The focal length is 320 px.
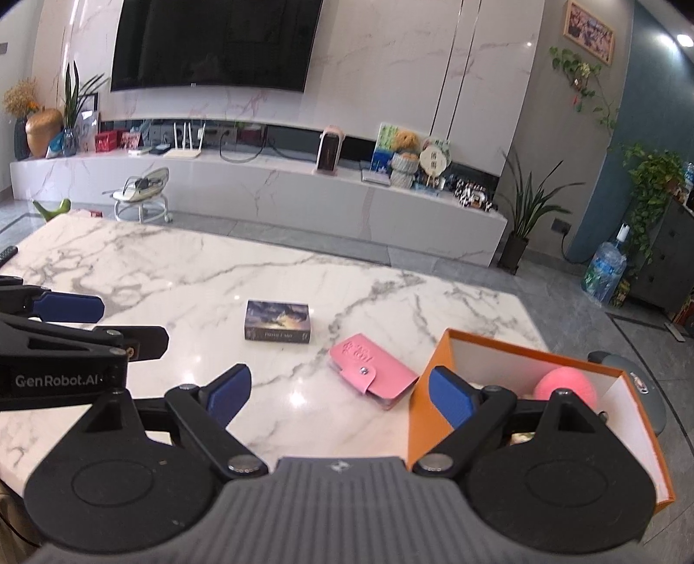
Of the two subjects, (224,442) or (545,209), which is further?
(545,209)

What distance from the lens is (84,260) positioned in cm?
47.5

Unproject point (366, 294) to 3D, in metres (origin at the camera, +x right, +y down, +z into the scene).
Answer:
(0.043, 0.004, 0.562)

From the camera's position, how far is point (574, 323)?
1.463 meters

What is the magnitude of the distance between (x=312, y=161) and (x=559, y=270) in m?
1.896

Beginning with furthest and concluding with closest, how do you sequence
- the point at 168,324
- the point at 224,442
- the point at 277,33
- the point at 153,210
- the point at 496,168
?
the point at 496,168
the point at 153,210
the point at 277,33
the point at 168,324
the point at 224,442

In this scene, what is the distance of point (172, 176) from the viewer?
4.900 feet

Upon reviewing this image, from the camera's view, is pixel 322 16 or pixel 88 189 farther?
pixel 88 189

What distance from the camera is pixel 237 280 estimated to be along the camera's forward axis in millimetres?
525

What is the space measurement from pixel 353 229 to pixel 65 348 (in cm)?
162.4

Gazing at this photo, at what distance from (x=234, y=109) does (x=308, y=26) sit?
62.4 cm

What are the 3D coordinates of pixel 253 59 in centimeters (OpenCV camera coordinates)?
(-44.6, -118.0, 129.4)

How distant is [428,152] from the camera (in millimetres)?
1580

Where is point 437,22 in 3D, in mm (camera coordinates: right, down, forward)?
(510, -1429, 1224)

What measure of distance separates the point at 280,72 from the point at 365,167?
28.24 inches

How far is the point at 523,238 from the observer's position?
5.503 ft

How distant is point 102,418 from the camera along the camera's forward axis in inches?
2.68

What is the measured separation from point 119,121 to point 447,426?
7.638 ft

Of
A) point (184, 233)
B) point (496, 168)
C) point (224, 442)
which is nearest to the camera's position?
point (224, 442)

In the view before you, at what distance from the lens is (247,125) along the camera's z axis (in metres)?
1.602

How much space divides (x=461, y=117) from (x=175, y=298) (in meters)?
1.721

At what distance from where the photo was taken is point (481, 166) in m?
1.683

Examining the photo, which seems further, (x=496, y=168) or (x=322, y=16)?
(x=496, y=168)
